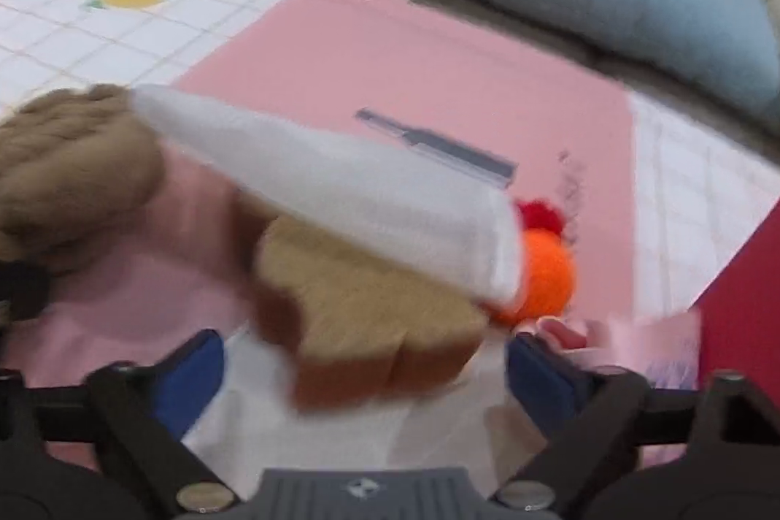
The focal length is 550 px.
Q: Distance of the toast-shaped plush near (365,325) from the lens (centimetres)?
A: 16.3
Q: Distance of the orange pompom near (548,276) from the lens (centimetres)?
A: 20.9
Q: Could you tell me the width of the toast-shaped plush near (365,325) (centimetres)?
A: 7.2
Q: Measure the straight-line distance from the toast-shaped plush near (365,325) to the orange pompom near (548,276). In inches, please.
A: 3.4
